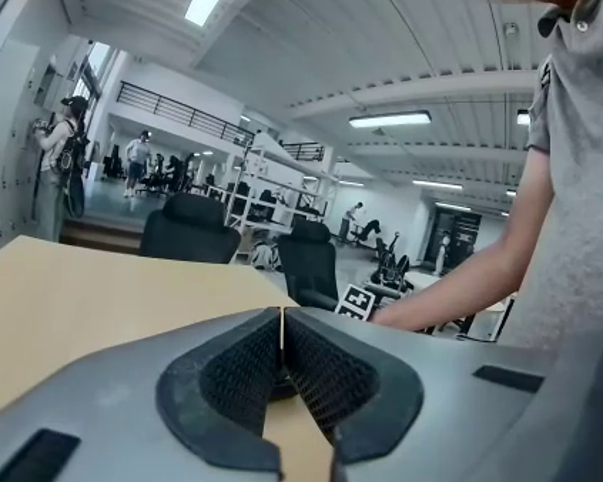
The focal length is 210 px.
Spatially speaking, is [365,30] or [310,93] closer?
[365,30]

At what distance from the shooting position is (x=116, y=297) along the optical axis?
0.469m

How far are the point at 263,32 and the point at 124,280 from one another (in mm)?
2626

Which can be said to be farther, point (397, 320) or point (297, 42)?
point (297, 42)

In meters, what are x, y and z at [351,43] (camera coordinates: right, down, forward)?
(0.569, -1.969, 1.624)

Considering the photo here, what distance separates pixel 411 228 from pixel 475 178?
1813 mm

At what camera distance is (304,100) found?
3084 millimetres

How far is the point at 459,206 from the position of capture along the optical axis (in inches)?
170.77

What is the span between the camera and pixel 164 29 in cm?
156.1

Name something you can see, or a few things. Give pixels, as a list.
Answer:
- table (33, 297)

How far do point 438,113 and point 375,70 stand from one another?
1170 millimetres

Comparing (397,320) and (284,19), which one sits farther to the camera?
(284,19)

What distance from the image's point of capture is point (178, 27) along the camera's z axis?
1553 millimetres

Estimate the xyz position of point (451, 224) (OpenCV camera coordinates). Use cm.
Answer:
(349.5, -27.3, 457.9)

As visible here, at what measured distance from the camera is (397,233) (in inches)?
179.88

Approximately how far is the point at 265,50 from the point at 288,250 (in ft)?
7.991

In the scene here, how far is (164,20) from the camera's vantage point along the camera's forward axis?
1.405 meters

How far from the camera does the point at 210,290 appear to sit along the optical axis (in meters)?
0.723
